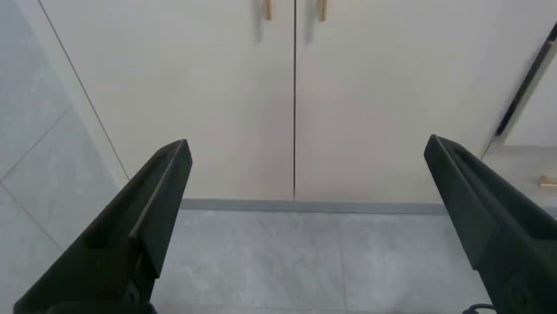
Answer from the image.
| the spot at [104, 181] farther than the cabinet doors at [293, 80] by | 17.2 centimeters |
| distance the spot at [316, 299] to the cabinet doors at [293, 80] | 53.8 centimeters |
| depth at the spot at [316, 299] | 79.4 centimeters |
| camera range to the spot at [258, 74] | 60.1 centimeters |
